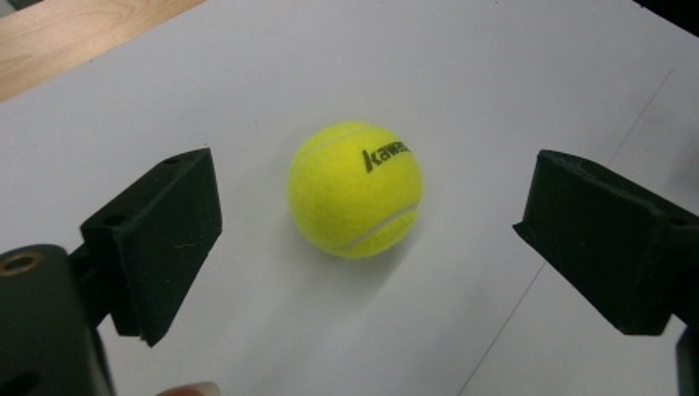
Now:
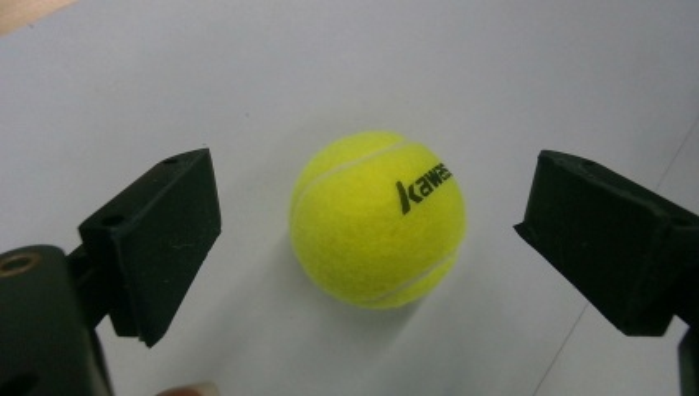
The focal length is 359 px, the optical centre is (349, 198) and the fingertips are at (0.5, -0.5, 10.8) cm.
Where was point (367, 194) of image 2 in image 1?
[341, 159]
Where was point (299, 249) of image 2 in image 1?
[293, 208]
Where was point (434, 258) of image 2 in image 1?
[393, 206]
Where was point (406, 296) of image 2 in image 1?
[376, 240]
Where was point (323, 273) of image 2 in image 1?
[311, 221]
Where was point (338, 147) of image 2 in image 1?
[322, 132]
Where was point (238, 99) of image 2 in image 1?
[247, 110]
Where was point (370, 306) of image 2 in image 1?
[349, 251]
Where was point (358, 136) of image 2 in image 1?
[337, 124]
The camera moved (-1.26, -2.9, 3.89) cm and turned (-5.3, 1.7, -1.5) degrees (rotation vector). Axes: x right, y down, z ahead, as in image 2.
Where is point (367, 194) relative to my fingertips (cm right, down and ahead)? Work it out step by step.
Match in image 1: (341, 159)
Lens distortion: small
With the camera's turn undone = (341, 159) rotated by (5.3, -1.7, 1.5) degrees = (332, 125)
Shift in y = 125 - 194 = -69 px
Pixels from centre = 125 - 198 = -73 px
Depth = (focal length * move down - pixels from centre * move ahead) / shift = (359 * (-2.9) - (-73) * 3.89) / (-69) = (-1041.1 - (-283.97)) / (-69) = -757.13 / (-69) = 11.0 cm
Right of the camera = (x - centre x) * depth / focal length = (367 - 349) * 11.0 / 359 = 0.6 cm
Down from the camera = (y - centre y) * depth / focal length = (194 - 198) * 11.0 / 359 = -0.1 cm
From the fingertips = (right, down, depth) - fingertips = (0.6, -0.1, 11.0) - (0.5, -0.5, 10.8) = (0.1, 0.4, 0.2) cm
Between the fingers? yes
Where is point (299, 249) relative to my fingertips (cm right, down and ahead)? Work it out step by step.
Match in image 1: (293, 208)
Lens distortion: small
With the camera's turn undone = (293, 208) rotated by (5.3, -1.7, 1.5) degrees = (282, 173)
Shift in y = 173 - 249 = -76 px
Pixels from centre = 173 - 198 = -25 px
Depth = (focal length * move down - pixels from centre * move ahead) / shift = (359 * (-2.9) - (-25) * 3.89) / (-76) = (-1041.1 - (-97.25)) / (-76) = -943.85 / (-76) = 12.4 cm
Right of the camera = (x - centre x) * depth / focal length = (299 - 349) * 12.4 / 359 = -1.7 cm
Down from the camera = (y - centre y) * depth / focal length = (249 - 198) * 12.4 / 359 = 1.8 cm
From the fingertips = (right, down, depth) - fingertips = (-1.7, 1.8, 12.4) - (0.5, -0.5, 10.8) = (-2.2, 2.3, 1.6) cm
Between the fingers? no
